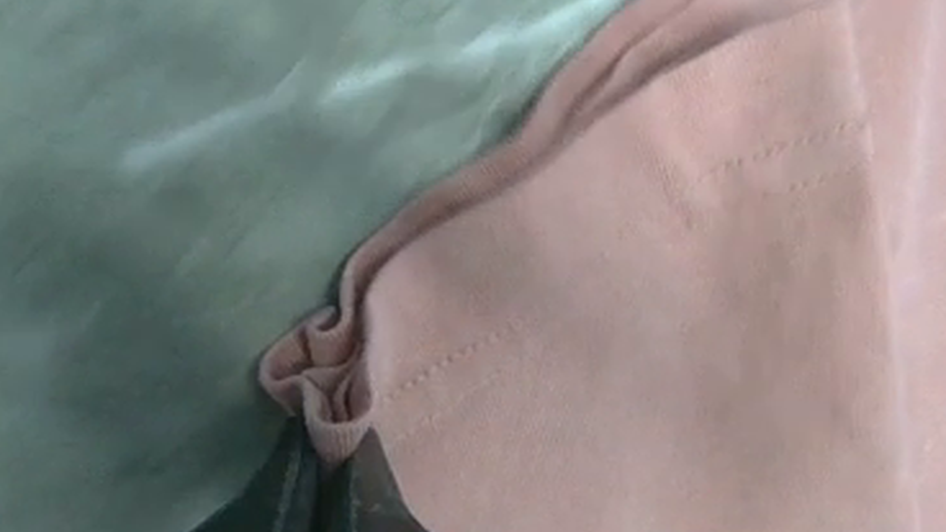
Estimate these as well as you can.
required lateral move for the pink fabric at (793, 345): right
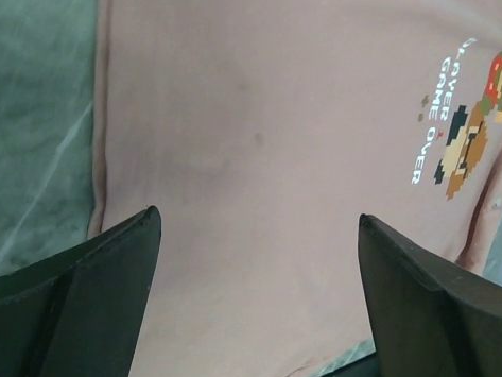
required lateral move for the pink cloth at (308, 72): right
